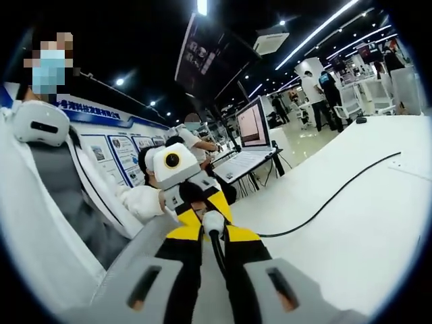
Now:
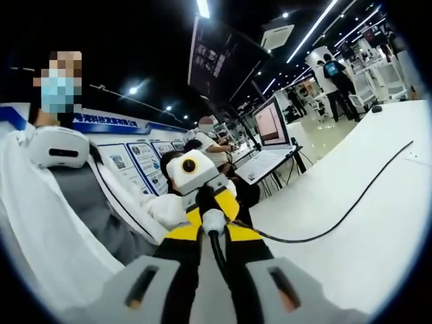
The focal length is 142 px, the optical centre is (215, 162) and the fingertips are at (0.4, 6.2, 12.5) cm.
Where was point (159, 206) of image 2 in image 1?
[134, 198]
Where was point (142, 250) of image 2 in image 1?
[114, 243]
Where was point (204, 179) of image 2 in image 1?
[186, 175]
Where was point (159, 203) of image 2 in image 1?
[134, 194]
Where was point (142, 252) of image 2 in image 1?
[116, 242]
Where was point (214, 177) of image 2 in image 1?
[196, 174]
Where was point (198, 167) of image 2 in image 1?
[182, 162]
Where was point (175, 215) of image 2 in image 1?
[149, 208]
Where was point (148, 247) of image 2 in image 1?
[121, 240]
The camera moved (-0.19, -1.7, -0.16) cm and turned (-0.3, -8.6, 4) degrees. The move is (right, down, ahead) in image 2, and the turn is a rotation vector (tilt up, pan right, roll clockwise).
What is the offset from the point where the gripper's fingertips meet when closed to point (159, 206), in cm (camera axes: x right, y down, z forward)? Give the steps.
Match in image 1: (134, 198)
Lens distortion: too large to triangulate
Estimated depth ≈ 32.6 cm
Right of the camera ≈ -14.1 cm
Down from the camera ≈ 11.1 cm
From the fingertips = (right, down, depth) - fingertips = (-14.1, 11.1, 32.6) - (0.4, 6.2, 12.5) = (-14.5, 4.9, 20.1) cm
Is that point where the fingertips would close? no
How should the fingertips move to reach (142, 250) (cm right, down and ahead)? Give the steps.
Match in image 1: (114, 243)
Lens distortion: too large to triangulate
Estimated depth ≈ 21.6 cm
Right of the camera ≈ -14.8 cm
Down from the camera ≈ 17.7 cm
From the fingertips = (right, down, depth) - fingertips = (-14.8, 17.7, 21.6) - (0.4, 6.2, 12.5) = (-15.2, 11.5, 9.1) cm
Is that point where the fingertips would close? no
